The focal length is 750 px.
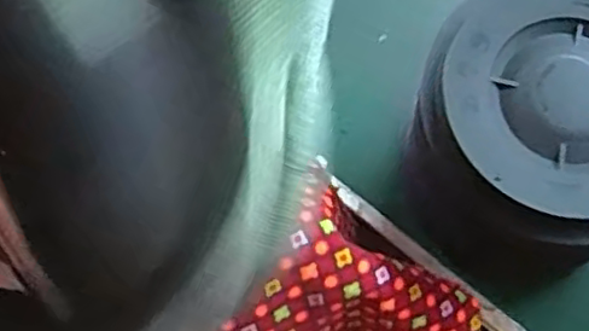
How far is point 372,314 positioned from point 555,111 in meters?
0.12

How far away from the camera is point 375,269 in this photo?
0.34m

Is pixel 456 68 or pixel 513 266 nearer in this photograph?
pixel 456 68

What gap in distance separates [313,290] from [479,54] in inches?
4.87

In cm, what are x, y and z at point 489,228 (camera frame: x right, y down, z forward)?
(10.8, 3.5, 41.3)

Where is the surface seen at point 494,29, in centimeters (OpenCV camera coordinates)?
(8.6, -5.8, 31.8)

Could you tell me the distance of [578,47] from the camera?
323 mm

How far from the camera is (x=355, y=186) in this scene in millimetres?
429

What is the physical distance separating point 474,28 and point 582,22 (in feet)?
0.16

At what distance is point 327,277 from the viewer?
1.068ft

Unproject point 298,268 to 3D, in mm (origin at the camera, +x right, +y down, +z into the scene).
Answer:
(2, 44, 321)

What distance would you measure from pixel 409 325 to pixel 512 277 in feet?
0.29

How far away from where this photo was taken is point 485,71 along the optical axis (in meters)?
0.31

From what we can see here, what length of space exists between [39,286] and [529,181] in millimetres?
202

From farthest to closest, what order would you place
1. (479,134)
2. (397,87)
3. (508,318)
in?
(397,87) → (508,318) → (479,134)

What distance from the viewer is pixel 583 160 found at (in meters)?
0.31

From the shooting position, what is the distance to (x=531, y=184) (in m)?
0.30

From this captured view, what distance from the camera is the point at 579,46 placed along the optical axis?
0.32 meters

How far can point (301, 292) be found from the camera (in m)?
0.33

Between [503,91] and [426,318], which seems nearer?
[503,91]

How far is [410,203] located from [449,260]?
38 millimetres

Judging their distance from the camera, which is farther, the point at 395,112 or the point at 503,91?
the point at 395,112

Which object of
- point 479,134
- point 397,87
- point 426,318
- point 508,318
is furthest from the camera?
point 397,87
